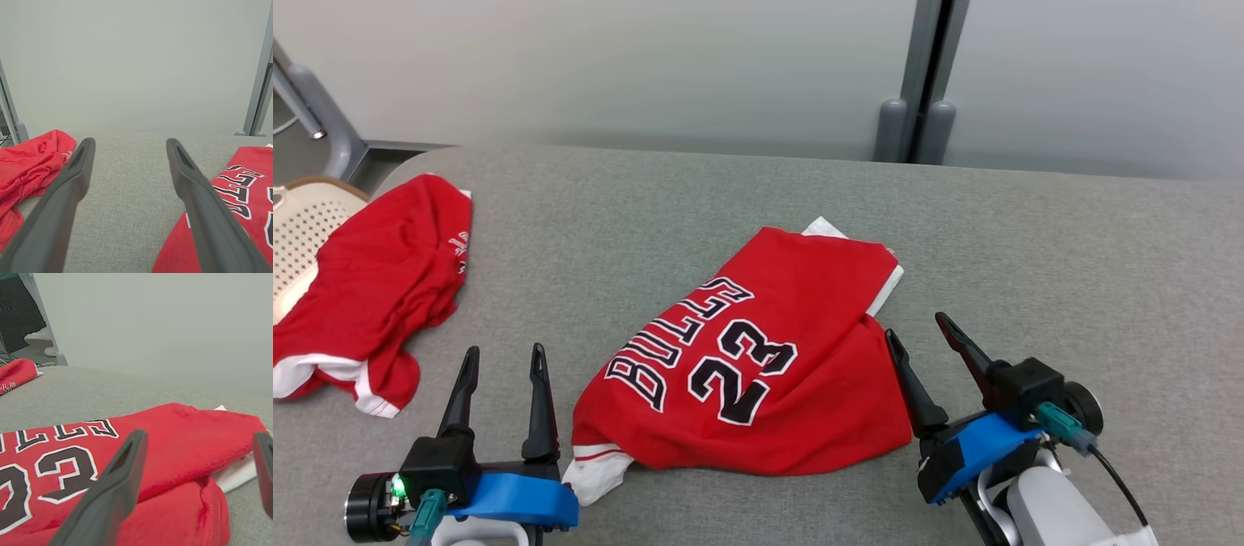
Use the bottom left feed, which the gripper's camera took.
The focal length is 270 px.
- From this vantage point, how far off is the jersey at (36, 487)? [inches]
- The depth is 8.2 inches.
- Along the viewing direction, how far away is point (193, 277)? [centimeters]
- It's 62.5 centimeters away.
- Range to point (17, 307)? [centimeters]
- Approximately 210.6 centimeters.
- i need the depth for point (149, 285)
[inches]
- It's about 28.3 inches away.
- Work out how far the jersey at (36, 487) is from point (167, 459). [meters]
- 0.095 meters or so.
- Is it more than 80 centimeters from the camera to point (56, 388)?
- no
